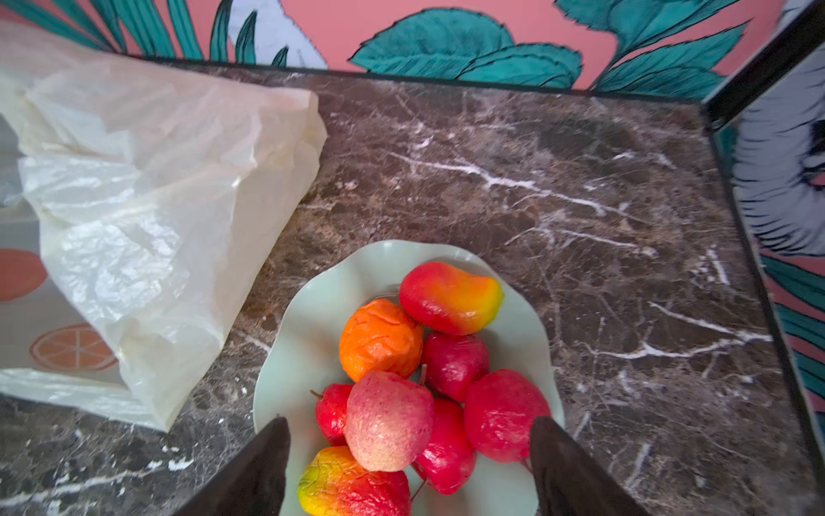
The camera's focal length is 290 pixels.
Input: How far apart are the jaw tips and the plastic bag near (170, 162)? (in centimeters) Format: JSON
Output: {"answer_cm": 20.8}
